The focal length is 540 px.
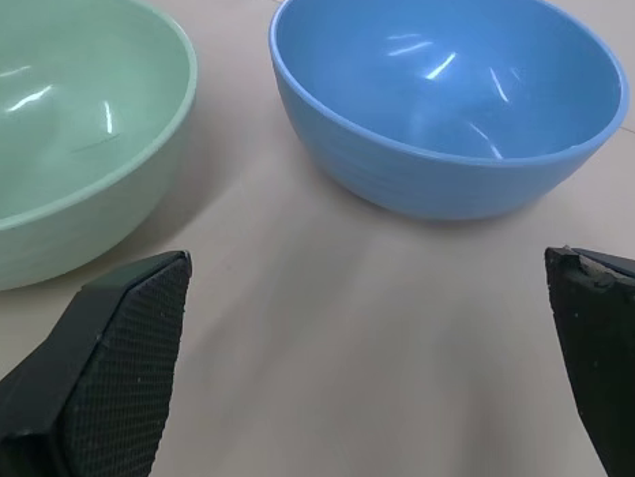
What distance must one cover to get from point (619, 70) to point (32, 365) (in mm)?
211

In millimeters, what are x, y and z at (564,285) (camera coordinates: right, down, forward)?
(44, 8, 94)

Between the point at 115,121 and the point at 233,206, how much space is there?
66 mm

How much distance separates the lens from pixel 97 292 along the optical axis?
0.255 ft

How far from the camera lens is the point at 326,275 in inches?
7.81

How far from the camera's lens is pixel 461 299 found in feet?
0.643

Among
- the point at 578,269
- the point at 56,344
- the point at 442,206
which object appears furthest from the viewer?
the point at 442,206

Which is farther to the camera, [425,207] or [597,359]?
[425,207]

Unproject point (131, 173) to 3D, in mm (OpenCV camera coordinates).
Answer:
(-50, -17, 143)

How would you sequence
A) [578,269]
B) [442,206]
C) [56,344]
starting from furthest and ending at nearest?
[442,206]
[578,269]
[56,344]

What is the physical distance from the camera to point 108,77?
22.3 centimetres

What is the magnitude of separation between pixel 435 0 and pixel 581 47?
68 millimetres

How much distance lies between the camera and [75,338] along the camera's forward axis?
68 millimetres

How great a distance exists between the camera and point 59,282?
0.186m

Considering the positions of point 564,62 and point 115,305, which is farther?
point 564,62

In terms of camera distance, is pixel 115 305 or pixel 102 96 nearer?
pixel 115 305

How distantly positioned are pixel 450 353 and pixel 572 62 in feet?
0.439

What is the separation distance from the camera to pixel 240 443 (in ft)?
0.516

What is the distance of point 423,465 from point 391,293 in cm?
5.9

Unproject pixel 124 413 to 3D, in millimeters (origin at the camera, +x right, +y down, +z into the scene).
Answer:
(-25, 23, 71)

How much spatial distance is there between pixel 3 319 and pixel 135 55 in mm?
109

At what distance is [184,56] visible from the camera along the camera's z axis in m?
0.183

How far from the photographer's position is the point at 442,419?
0.548ft
